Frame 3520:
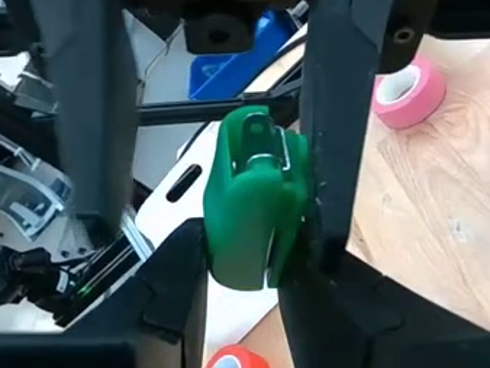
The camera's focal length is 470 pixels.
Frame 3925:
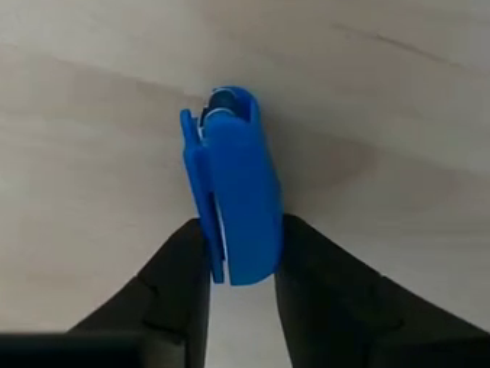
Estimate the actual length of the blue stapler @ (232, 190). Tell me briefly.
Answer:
The overall length of the blue stapler @ (232, 190) works out to 3.9 centimetres.
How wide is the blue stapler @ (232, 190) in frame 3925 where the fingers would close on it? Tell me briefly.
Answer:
Width-wise, the blue stapler @ (232, 190) in frame 3925 comes in at 1.6 centimetres.
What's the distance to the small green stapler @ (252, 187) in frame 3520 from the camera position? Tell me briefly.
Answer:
The depth of the small green stapler @ (252, 187) in frame 3520 is 8.0 centimetres.
